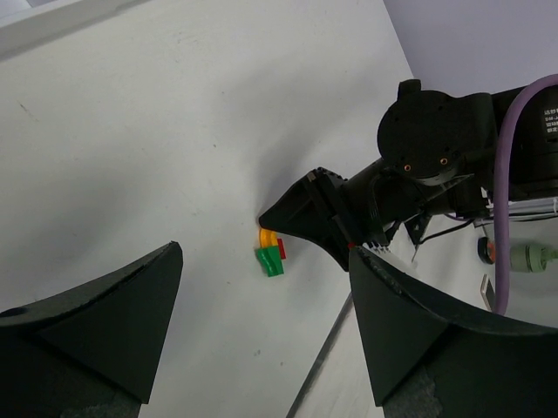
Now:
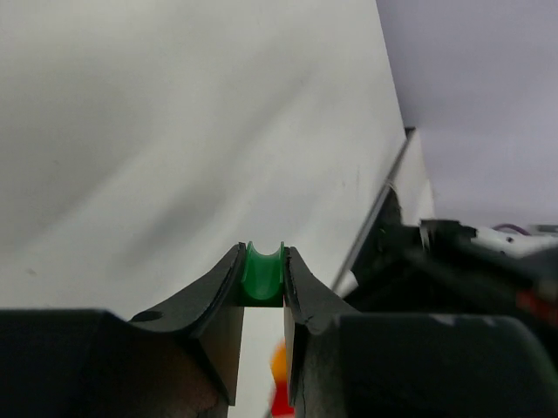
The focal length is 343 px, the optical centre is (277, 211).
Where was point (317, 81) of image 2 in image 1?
[356, 72]
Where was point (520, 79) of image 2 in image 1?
[519, 61]
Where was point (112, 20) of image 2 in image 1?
[242, 26]
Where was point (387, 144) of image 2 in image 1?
hidden
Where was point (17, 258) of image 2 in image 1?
[209, 135]
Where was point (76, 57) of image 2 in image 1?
[229, 42]
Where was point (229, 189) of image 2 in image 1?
[307, 129]
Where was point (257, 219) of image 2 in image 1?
[326, 154]
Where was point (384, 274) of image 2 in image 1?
moved
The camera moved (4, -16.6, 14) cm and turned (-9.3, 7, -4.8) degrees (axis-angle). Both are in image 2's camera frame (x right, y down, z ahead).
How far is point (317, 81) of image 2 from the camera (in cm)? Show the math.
Match in image 1: (356, 72)
Lens distortion: small
With the camera's turn undone = (356, 72) rotated by (9.3, -7, 4.8) degrees = (332, 12)
Parallax in y = 12 - 81 = -69 px
Pixels from centre = 12 - 211 = -199 px
Depth = (focal length * move down - pixels from centre * move ahead) / parallax = (343 * (-16.6) - (-199) * 14) / (-69) = (-5693.8 - (-2786)) / (-69) = -2907.8 / (-69) = 42.1 cm
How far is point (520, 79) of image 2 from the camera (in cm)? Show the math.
Match in image 1: (519, 61)
Lens distortion: small
With the camera's turn undone = (519, 61) rotated by (9.3, -7, 4.8) degrees = (491, 25)
Parallax in y = 25 - 79 = -54 px
Pixels from centre = 25 - 211 = -186 px
Depth = (focal length * move down - pixels from centre * move ahead) / parallax = (343 * (-16.6) - (-186) * 14) / (-54) = (-5693.8 - (-2604)) / (-54) = -3089.8 / (-54) = 57.2 cm
